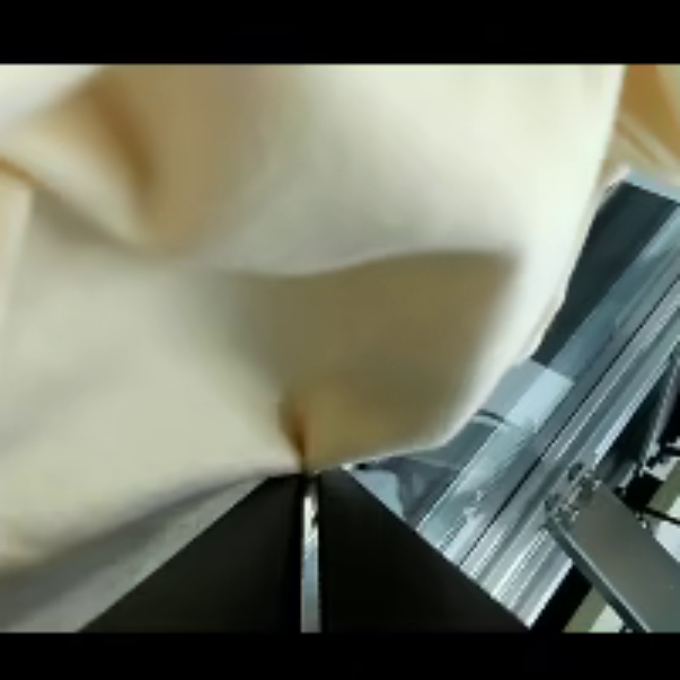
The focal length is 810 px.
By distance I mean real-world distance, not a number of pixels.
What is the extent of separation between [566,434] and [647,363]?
0.214ft

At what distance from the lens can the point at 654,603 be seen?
360 millimetres

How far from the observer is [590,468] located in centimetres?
39.8

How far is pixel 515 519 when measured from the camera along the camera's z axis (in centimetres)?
39.3

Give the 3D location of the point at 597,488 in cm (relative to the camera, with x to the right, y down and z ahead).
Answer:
(12.4, 7.2, 39.5)

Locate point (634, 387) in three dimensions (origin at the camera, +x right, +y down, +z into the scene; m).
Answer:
(0.153, 0.025, 0.428)

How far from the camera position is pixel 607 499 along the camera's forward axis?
1.292 ft

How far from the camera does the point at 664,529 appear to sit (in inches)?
24.62

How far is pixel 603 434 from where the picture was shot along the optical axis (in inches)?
16.19

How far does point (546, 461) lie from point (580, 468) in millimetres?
16

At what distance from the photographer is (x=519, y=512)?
39.4 cm

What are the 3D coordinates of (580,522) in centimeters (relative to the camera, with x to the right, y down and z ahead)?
(11.2, 8.6, 38.3)

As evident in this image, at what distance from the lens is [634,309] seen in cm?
42.9

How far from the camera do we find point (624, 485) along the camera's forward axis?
0.545 metres

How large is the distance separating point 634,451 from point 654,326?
124 mm

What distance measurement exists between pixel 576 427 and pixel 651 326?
7.6cm

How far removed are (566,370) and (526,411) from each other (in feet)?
0.118
